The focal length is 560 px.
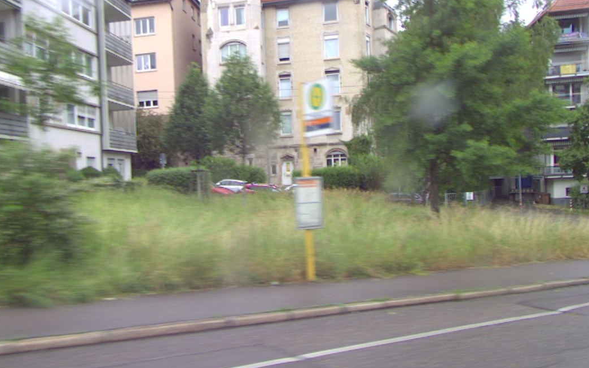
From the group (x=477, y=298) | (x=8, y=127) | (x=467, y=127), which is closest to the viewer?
(x=477, y=298)

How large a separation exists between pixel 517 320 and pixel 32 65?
9067 mm

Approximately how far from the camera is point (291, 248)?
396 inches

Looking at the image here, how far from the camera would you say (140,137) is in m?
45.7

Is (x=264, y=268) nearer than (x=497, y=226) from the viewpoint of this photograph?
Yes

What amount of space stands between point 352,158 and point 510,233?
3003 centimetres

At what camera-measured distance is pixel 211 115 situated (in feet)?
57.3

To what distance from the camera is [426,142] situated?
17.6 meters

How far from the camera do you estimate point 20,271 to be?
297 inches

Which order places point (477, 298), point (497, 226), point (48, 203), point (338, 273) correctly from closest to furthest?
point (48, 203), point (477, 298), point (338, 273), point (497, 226)

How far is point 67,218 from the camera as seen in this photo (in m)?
8.86

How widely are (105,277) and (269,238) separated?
348 cm

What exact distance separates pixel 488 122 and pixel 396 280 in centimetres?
932

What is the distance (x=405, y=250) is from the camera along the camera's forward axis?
39.1 feet

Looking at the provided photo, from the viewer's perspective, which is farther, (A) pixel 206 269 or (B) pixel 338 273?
(B) pixel 338 273

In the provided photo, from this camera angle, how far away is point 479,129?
18.4m

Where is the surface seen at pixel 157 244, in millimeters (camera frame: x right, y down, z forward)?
(-2327, 988, 9169)

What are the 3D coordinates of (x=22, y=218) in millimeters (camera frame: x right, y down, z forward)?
(-4057, 495, 7856)

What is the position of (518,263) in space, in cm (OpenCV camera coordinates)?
(501, 174, 1327)

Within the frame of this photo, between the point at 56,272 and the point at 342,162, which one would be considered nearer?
the point at 56,272

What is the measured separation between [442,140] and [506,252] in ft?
15.6

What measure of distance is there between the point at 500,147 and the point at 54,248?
1196cm

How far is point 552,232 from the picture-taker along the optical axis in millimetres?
15832
